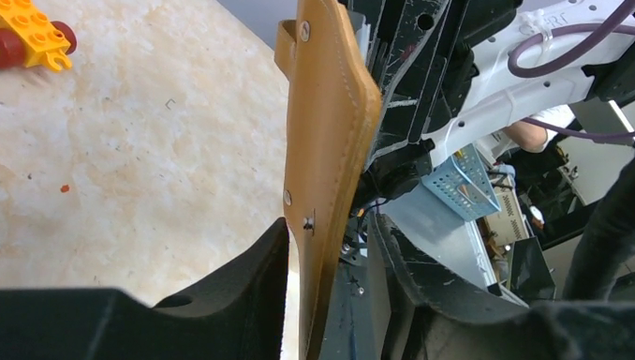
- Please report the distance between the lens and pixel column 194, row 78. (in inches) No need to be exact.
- Around 18 inches.
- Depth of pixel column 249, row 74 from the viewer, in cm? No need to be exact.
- Around 57 centimeters.
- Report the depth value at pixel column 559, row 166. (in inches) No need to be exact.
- Somewhere near 211 inches.
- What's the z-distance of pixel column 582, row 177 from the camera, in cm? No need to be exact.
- Its depth is about 504 centimeters.
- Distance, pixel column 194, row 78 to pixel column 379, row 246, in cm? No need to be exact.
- approx 42 centimeters
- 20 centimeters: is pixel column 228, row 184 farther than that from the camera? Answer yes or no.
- yes
